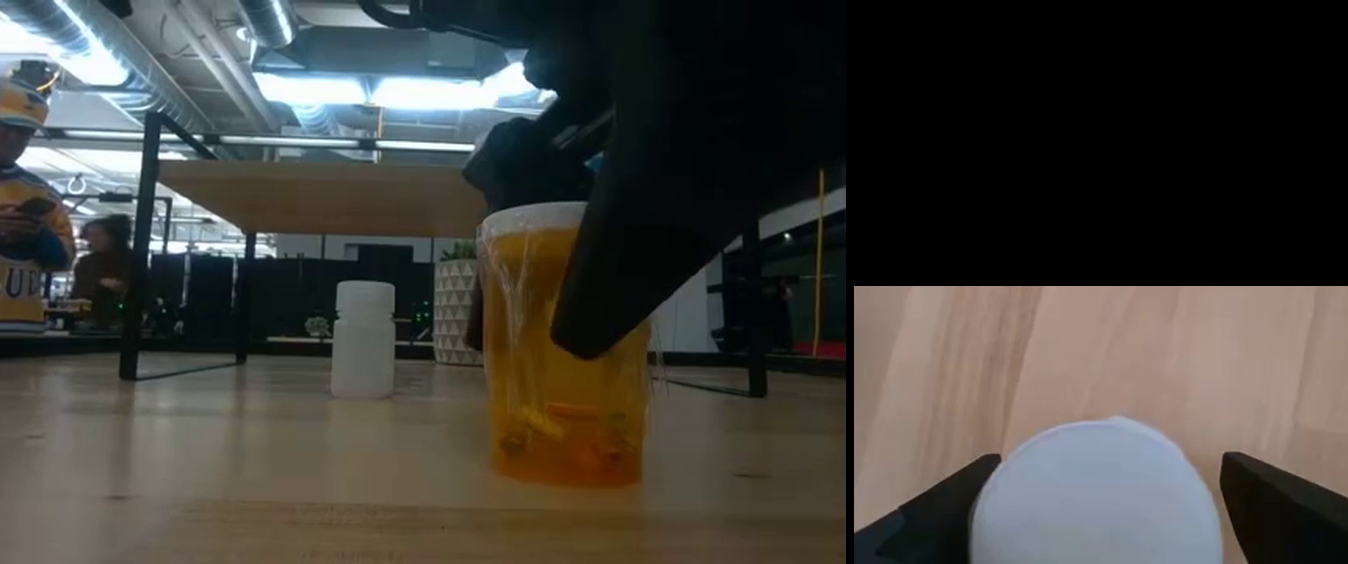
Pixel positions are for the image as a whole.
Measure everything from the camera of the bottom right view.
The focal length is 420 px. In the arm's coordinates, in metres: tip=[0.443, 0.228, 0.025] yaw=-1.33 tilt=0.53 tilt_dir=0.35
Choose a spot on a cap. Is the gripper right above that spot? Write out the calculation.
Cap: pixel (1095, 521)
Going straight down, the gripper lands at: (1118, 476)
Gap right in the picture ≈ -0.005 m
Gap up in the picture ≈ -0.008 m
Picture right, in the arm's axes = (cos(yaw), sin(yaw)) = (cos(-1.33), sin(-1.33)) = (0.238, -0.971)
Picture up, in the arm's axes = (-sin(yaw), cos(yaw)) = (0.971, 0.238)
Move = gap right × picture right + gap up × picture up = -0.005 × (0.238, -0.971) + (-0.008) × (0.971, 0.238) = (-0.009, 0.003) m
New position = tip + move = (0.443, 0.228) + (-0.009, 0.003) = (0.434, 0.231) m
Length of the move = √((-0.009)² + 0.003²) = 0.009 m
Lined up (within 0.02 m)? 0.009 < 0.02, so yes
